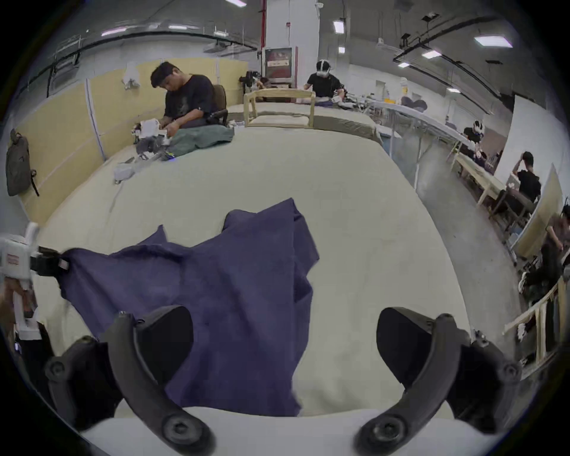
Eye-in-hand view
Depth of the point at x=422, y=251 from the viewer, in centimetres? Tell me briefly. 25.0 centimetres or so.
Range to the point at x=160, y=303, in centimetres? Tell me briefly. It's roughly 17.0 centimetres from the lens.
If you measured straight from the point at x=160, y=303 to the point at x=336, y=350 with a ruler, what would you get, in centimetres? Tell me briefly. My estimate is 22.8 centimetres.
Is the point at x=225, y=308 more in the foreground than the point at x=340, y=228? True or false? True
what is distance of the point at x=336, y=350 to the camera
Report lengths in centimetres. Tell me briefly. Around 15.4 centimetres.
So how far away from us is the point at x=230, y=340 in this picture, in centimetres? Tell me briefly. Looks like 14.9 centimetres.
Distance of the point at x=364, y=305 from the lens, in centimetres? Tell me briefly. 19.2 centimetres.
